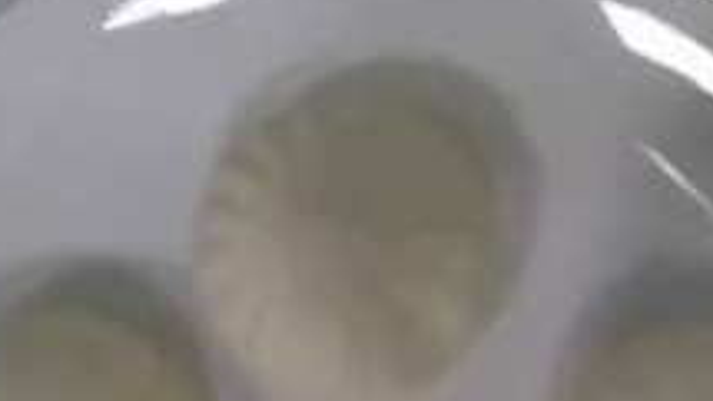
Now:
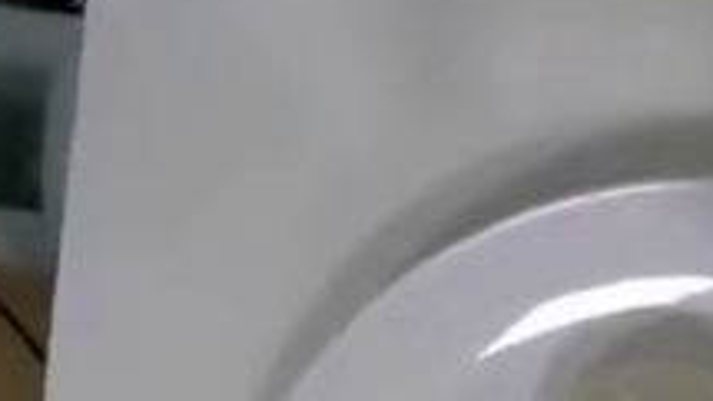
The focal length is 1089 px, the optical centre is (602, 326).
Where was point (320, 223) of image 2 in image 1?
out of view
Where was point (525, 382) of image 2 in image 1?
[200, 135]
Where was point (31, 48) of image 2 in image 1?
out of view
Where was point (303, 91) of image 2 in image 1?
out of view
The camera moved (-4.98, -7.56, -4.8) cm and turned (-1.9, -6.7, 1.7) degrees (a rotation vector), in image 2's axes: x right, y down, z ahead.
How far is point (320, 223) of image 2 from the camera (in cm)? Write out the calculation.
Match in image 1: out of view, so can't triangulate
Estimated depth ≈ 36.2 cm
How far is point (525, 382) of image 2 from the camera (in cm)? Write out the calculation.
Match in image 1: (200, 135)
Lens distortion: small
Without the rotation = (200, 135) rotated by (1.9, 6.7, -1.7) degrees = (332, 115)
Parallax in y = 115 − 382 = -267 px
Pixels from centre = 115 − 326 = -211 px
Depth = (focal length × move down − pixels from centre × move ahead) / parallax = (1089 × (-7.56) − (-211) × (-4.8)) / (-267) = (-8232.84 − 1012.8) / (-267) = -9245.64 / (-267) = 34.6 cm
